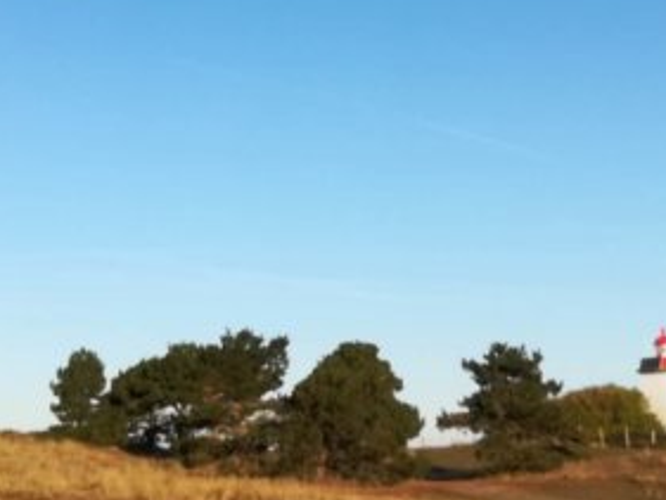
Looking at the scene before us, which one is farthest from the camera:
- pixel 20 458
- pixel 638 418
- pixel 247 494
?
pixel 638 418

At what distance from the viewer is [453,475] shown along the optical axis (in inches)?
2099

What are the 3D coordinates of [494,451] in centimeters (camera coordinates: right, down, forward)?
(625, 786, 4848)

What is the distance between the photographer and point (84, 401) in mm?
55532

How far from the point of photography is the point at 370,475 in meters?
42.8

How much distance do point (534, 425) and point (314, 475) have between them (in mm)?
10678

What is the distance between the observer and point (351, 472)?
42981mm

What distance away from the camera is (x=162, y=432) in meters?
50.4

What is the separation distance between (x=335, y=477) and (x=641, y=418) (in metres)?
29.1

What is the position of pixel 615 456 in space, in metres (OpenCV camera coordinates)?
(12.00, 8.82, 53.35)

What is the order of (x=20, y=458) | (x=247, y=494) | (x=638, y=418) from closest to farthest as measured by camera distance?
(x=247, y=494)
(x=20, y=458)
(x=638, y=418)

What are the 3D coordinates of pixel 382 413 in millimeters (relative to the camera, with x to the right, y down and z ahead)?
(1725, 5738, 43463)

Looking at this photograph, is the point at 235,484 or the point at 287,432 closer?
the point at 235,484

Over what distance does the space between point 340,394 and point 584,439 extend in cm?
1554

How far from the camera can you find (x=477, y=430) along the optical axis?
162 feet

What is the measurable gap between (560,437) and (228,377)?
13.8 metres

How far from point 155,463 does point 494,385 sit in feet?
44.5

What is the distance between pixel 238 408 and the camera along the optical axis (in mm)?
45703

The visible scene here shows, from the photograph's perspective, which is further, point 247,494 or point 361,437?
point 361,437

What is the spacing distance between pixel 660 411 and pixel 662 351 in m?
5.80

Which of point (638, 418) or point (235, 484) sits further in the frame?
point (638, 418)

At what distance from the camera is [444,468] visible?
6000cm

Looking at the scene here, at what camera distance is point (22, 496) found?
81.4ft
